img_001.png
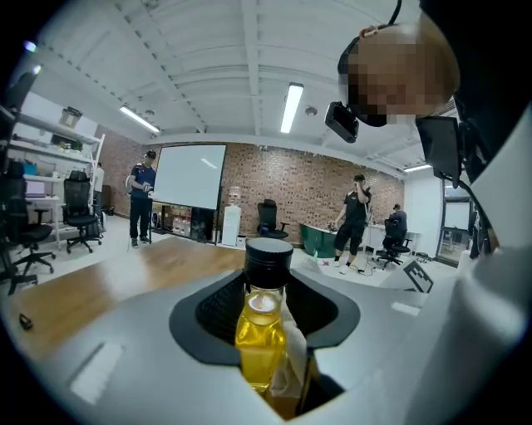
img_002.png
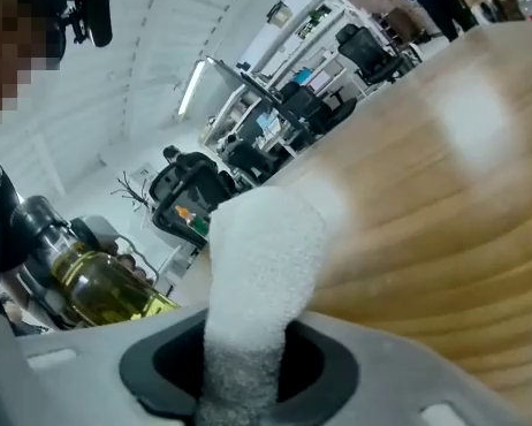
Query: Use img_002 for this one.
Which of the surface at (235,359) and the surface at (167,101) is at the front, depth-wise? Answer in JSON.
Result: {"result": "surface at (235,359)"}
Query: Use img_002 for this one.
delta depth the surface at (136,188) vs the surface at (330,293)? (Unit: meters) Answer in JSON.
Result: {"result_m": 2.20}
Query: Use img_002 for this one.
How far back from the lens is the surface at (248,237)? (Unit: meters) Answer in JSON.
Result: {"result_m": 0.08}
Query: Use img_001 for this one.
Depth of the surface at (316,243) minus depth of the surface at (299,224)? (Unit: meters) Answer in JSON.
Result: {"result_m": -0.62}
